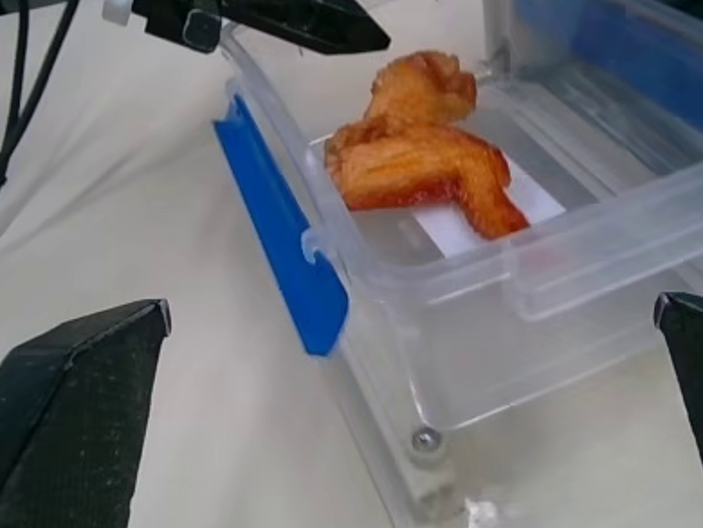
More than 20 inches between the camera and the container near (539,188)? no
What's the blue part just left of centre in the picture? It's a plastic latch on the side of the bin.
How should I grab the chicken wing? Come in from above and pinch it gently across the thick part, keeping clear of the bin rim.
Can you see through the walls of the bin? Yes, they're see-through
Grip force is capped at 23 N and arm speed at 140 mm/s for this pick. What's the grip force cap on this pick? Grip force is capped at 23 N.
please estimate depth for the spot at (588,91)
In inches, please. Round it. about 13 inches
